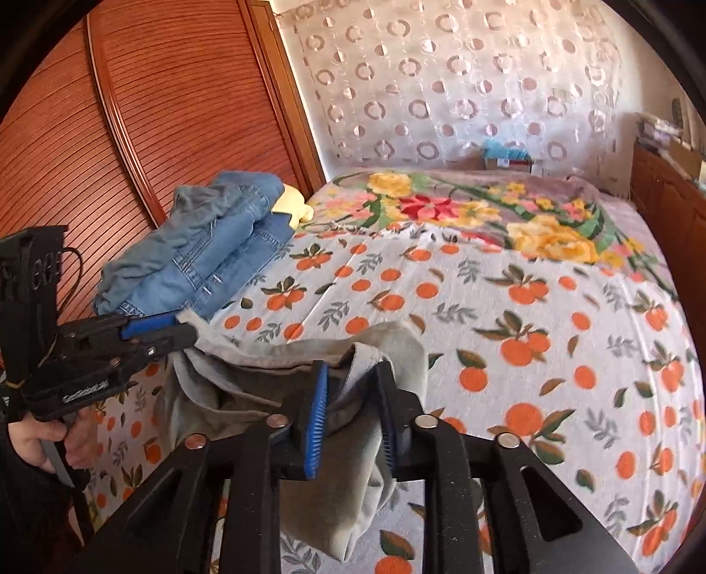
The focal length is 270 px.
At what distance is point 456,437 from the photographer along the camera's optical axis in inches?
2.79

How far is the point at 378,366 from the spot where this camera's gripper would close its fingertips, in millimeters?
18

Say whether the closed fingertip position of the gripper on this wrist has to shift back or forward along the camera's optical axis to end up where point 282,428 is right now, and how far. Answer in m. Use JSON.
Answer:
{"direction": "back", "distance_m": 0.052}

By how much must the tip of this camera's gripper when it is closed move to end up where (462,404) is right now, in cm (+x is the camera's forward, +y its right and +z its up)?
(4.8, 7.8, -3.3)

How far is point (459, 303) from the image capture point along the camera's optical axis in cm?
24.7

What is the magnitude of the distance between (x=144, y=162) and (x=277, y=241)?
0.625m

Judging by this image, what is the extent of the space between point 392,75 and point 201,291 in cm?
190.7

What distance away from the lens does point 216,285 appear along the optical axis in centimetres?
31.2

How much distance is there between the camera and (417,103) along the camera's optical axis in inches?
57.65

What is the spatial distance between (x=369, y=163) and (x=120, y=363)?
218.5 centimetres

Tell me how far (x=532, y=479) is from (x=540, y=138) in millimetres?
1984

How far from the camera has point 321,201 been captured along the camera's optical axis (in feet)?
3.685

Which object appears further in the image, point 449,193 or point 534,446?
point 449,193

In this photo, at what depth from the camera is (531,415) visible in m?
0.153

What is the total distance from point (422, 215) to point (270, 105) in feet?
2.571

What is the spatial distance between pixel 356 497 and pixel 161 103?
1014 millimetres

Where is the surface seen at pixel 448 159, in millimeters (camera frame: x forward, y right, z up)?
(1661, 679, 1007)

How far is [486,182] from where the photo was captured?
0.993m

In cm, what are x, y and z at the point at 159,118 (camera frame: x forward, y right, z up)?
(55.8, -57.7, 56.8)

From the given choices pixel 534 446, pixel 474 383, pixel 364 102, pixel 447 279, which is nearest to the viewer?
pixel 534 446

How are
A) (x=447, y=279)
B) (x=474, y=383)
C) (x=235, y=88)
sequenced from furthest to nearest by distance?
1. (x=235, y=88)
2. (x=447, y=279)
3. (x=474, y=383)

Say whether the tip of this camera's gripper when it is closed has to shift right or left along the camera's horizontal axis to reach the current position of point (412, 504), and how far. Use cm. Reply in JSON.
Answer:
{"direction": "right", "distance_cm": 3.8}

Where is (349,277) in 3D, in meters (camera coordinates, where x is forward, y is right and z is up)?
(0.319, -0.001, 0.033)

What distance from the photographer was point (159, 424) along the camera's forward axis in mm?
221

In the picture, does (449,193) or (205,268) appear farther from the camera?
(449,193)

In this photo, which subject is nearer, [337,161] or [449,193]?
[449,193]

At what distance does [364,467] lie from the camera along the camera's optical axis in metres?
0.111
